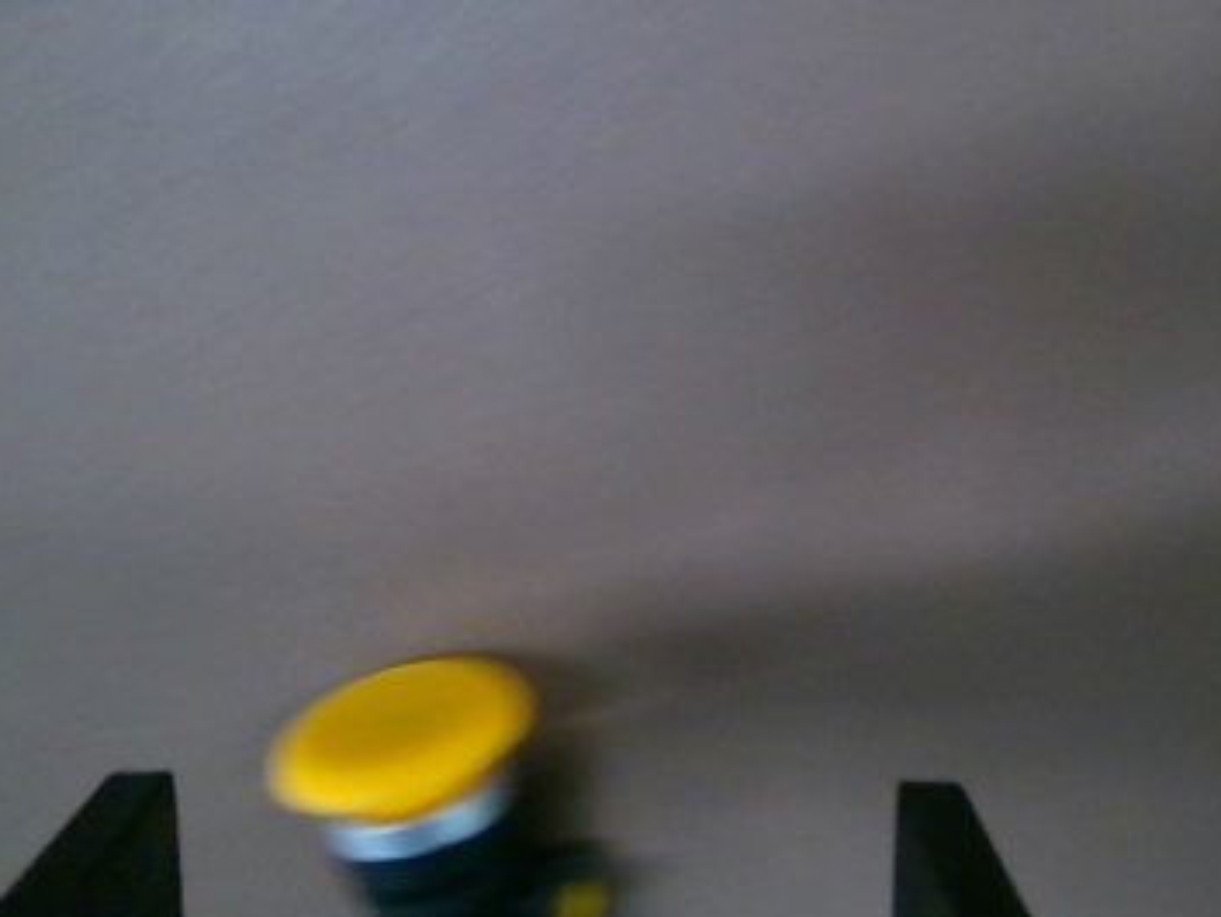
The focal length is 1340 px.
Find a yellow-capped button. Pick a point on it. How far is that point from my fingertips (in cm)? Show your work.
Where the fingertips would meet: at (550, 825), depth ≈ 16.4 cm
Yellow-capped button: at (409, 738), depth ≈ 20.7 cm
Forward = object depth - fingertip depth = 20.7 - 16.4 = 4.3 cm
Right of the fingertips ≈ -2.5 cm
Down from the fingertips ≈ 0.2 cm
Distance = √(forward² + right² + down²) = √(4.3² + (-2.5)² + 0.2²) = 5.0 cm
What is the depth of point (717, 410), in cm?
21.3
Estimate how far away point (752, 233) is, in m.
0.206
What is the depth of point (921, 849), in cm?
13.5
